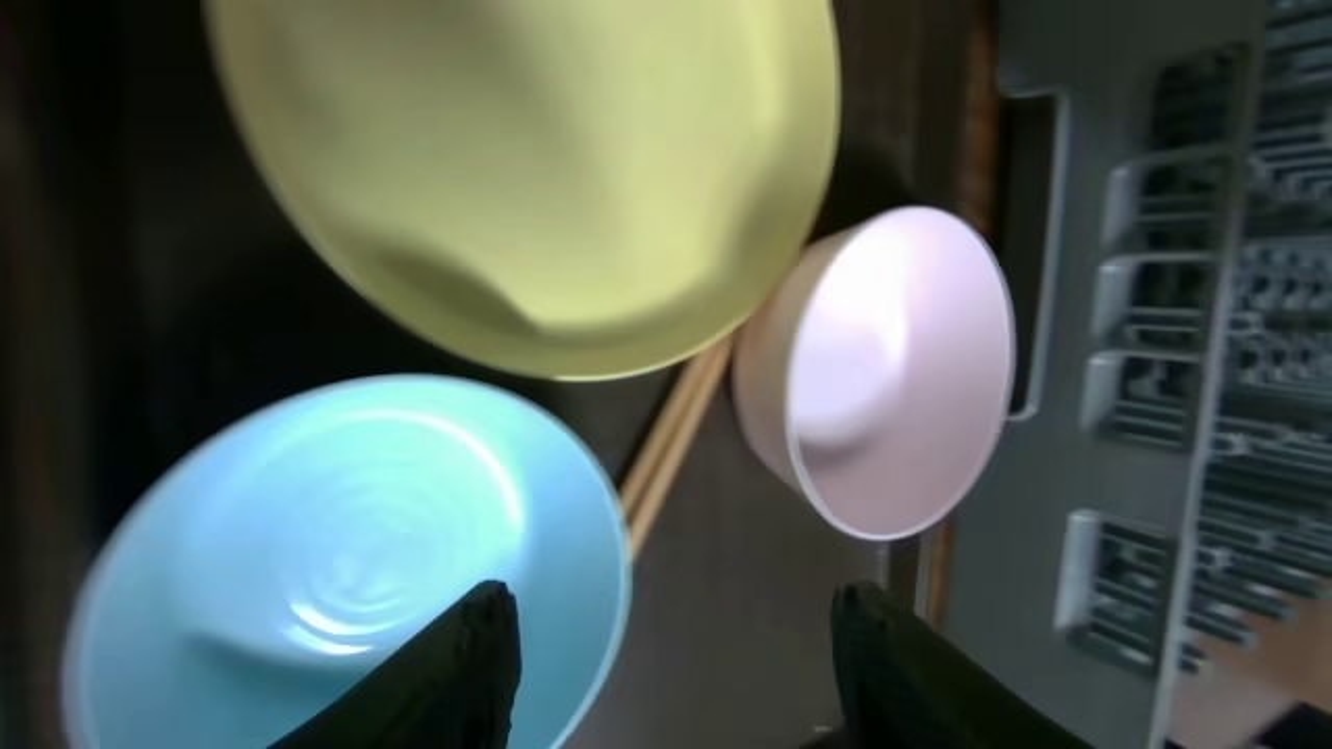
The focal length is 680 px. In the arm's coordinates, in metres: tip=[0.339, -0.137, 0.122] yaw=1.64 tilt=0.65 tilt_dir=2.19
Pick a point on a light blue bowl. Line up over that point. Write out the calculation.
Light blue bowl: pixel (400, 487)
Going straight down, the gripper lands at: (440, 441)
Offset right in the image ≈ -0.011 m
Offset up in the image ≈ -0.013 m
Image right, in the arm's axes = (cos(yaw), sin(yaw)) = (cos(1.64), sin(1.64)) = (-0.069, 0.998)
Image up, in the arm's axes = (-sin(yaw), cos(yaw)) = (-0.998, -0.069)
Move = offset right × image right + offset up × image up = -0.011 × (-0.069, 0.998) + (-0.013) × (-0.998, -0.069) = (0.014, -0.010) m
New position = tip + move = (0.339, -0.137) + (0.014, -0.010) = (0.353, -0.147) m
Distance to move = √(0.014² + (-0.010)²) = 0.017 m
Already lined up (within 0.02 m)? 0.017 < 0.02, so yes
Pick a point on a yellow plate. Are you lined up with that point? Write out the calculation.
Yellow plate: pixel (544, 163)
Going straight down, the gripper lands at: (440, 441)
Offset right in the image ≈ 0.035 m
Offset up in the image ≈ 0.083 m
Image right, in the arm's axes = (cos(yaw), sin(yaw)) = (cos(1.64), sin(1.64)) = (-0.069, 0.998)
Image up, in the arm's axes = (-sin(yaw), cos(yaw)) = (-0.998, -0.069)
Move = offset right × image right + offset up × image up = 0.035 × (-0.069, 0.998) + 0.083 × (-0.998, -0.069) = (-0.085, 0.029) m
New position = tip + move = (0.339, -0.137) + (-0.085, 0.029) = (0.254, -0.108) m
Distance to move = √((-0.085)² + 0.029²) = 0.090 m
Lined up (within 0.02 m)? 0.090 ≥ 0.02, so no
